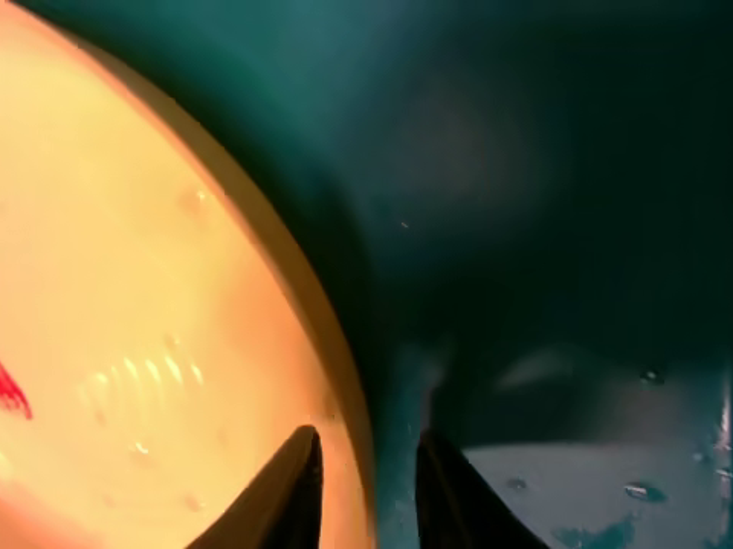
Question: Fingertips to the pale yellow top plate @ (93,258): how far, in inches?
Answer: 3.0 inches

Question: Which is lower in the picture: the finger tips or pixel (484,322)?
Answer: the finger tips

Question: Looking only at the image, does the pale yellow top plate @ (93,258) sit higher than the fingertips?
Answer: yes

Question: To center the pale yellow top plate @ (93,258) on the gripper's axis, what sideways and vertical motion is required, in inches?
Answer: 2.5 inches left, then 1.0 inches up

